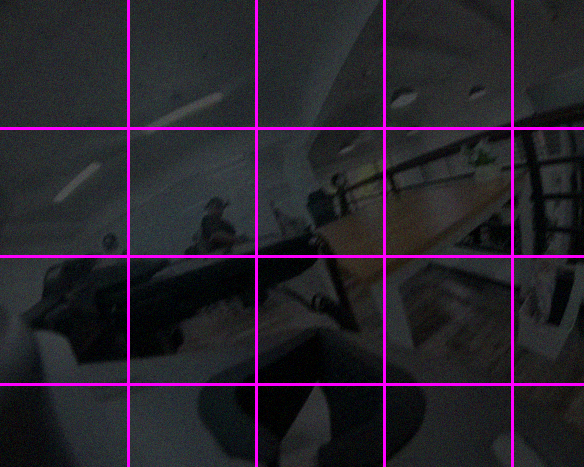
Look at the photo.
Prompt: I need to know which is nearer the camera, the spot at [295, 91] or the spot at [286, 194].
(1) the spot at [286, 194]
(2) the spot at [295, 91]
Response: 2

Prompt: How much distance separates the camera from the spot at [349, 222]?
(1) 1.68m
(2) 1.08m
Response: 2

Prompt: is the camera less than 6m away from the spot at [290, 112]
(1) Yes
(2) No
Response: 1

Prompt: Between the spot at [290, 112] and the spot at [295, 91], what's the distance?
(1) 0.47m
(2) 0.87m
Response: 1

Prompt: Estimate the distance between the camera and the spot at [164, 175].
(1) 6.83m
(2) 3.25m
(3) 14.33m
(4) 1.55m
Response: 2

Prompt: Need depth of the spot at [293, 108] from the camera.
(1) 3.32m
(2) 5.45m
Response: 1

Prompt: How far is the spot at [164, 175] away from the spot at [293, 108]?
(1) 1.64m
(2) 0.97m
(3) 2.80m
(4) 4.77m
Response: 3

